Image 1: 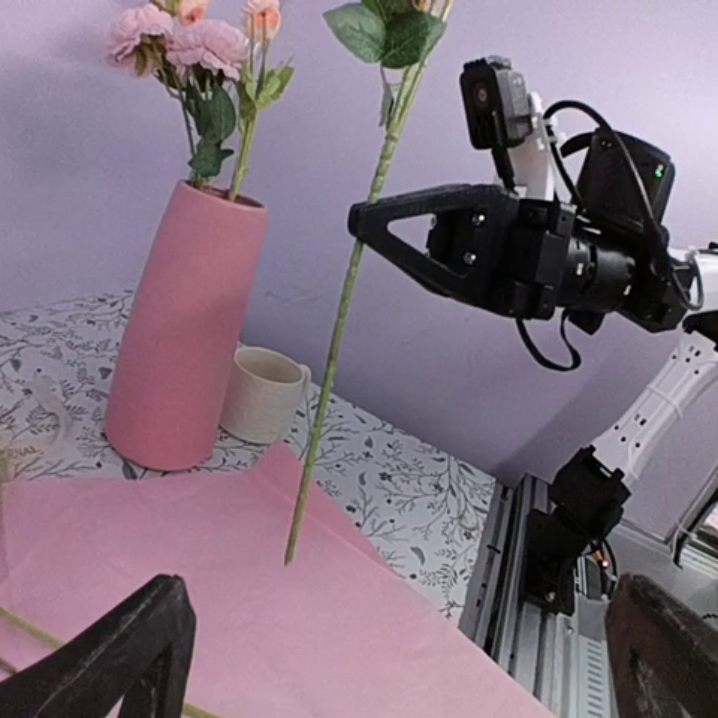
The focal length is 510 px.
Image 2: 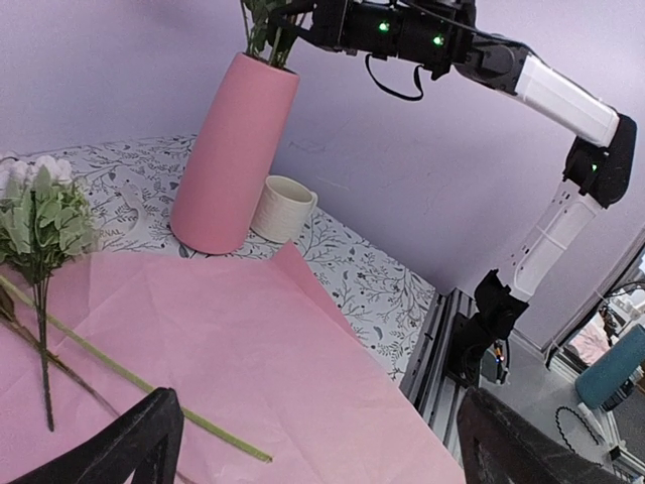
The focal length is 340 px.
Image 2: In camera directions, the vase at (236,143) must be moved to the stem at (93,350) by 0.113 metres to the left, 0.220 metres down and 0.134 metres back.
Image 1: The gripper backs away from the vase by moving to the right.
